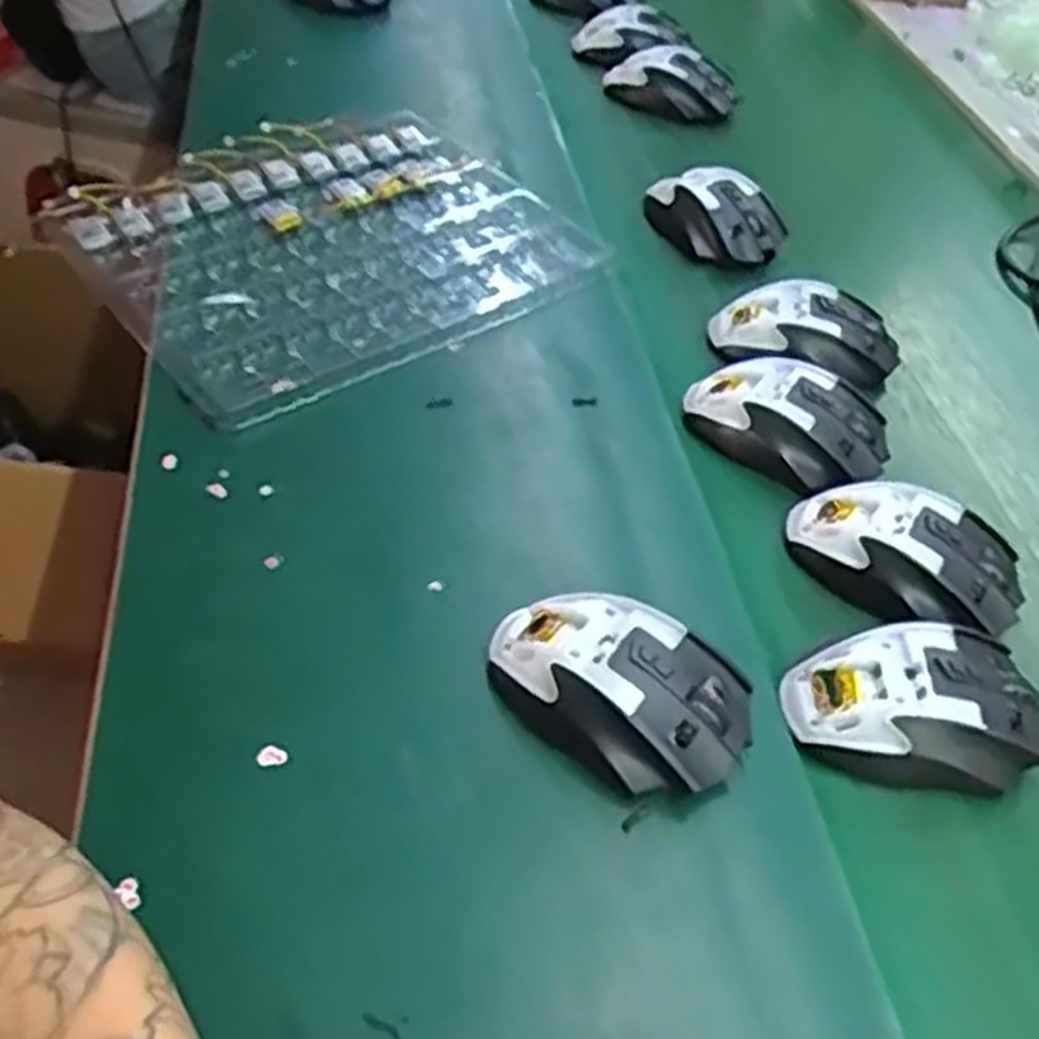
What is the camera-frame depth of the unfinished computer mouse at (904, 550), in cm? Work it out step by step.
Opposite edges: (783, 535), (1017, 570)
Physical size parallel to the image plane ≈ 12.2 cm
Size in the image = √((1017 − 783)² + (570 − 535)²) = 237 px
Focal length ≈ 1010 px
Depth = focal length × physical size / size in the image = 1010 × 12.2 / 237 = 52.0 cm
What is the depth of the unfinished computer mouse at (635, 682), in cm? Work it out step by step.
Opposite edges: (507, 615), (737, 770)
Physical size parallel to the image plane ≈ 12.0 cm
Size in the image = √((737 − 507)² + (770 − 615)²) = 277 px
Depth = focal length × physical size / size in the image = 1010 × 12.0 / 277 = 43.8 cm
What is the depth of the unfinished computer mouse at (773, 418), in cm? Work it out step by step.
Opposite edges: (699, 379), (882, 472)
Physical size parallel to the image plane ≈ 12.1 cm
Size in the image = √((882 − 699)² + (472 − 379)²) = 205 px
Depth = focal length × physical size / size in the image = 1010 × 12.1 / 205 = 59.6 cm
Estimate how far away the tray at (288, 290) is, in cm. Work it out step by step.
Opposite edges: (41, 211), (603, 257)
Physical size parallel to the image plane ≈ 38.4 cm
Size in the image = √((603 − 41)² + (257 − 211)²) = 564 px
Depth = focal length × physical size / size in the image = 1010 × 38.4 / 564 = 68.8 cm
